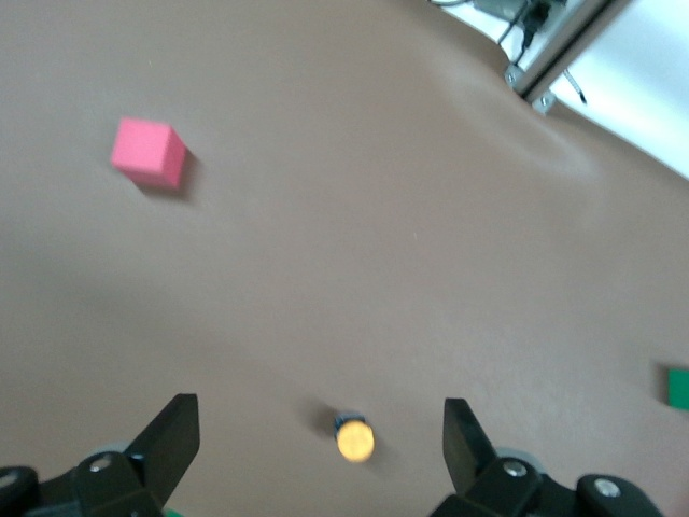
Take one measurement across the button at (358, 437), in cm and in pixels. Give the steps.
True size ≈ 4.2 cm
Endpoints: (335, 437), (375, 437)
Size in the image = 375 − 335 = 40 px
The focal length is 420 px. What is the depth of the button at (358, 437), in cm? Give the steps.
Distance = focal length × true size ÷ size in the image = 420 × 4.2 ÷ 40 = 44.1 cm
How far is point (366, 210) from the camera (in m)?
0.552
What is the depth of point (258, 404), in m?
0.506
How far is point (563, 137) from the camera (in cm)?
58.7
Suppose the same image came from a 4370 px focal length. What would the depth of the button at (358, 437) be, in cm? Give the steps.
Distance = focal length × true size ÷ size in the image = 4370 × 4.2 ÷ 40 = 458.9 cm
